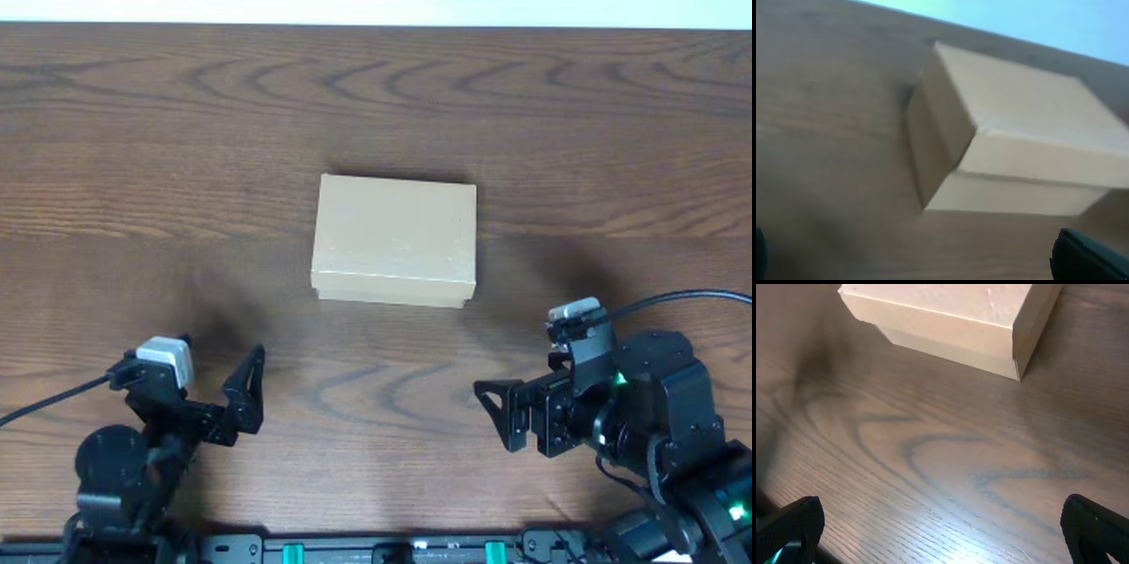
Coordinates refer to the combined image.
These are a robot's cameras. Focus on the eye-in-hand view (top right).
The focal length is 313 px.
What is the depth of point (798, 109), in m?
0.327
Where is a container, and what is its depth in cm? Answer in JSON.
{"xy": [1030, 135], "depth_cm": 23.1}
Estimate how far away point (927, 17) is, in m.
0.626
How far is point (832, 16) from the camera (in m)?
0.499
